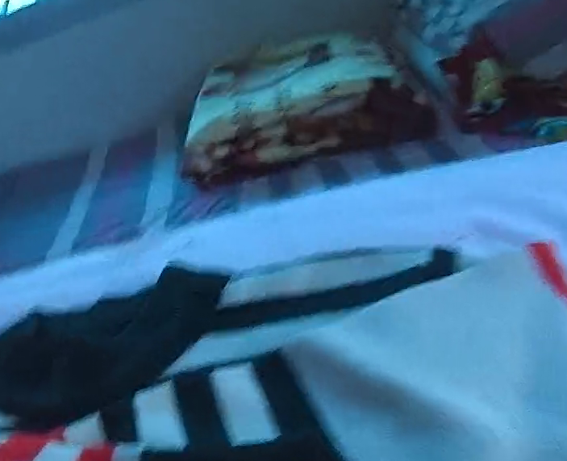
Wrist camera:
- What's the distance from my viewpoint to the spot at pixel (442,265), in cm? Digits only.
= 31.9
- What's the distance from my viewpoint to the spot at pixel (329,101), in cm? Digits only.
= 117.2
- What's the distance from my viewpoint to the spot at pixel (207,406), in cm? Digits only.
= 26.5
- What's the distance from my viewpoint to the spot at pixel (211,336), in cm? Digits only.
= 31.7
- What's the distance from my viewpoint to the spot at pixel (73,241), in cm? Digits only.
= 119.5
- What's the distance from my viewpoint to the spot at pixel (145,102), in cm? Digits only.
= 176.4
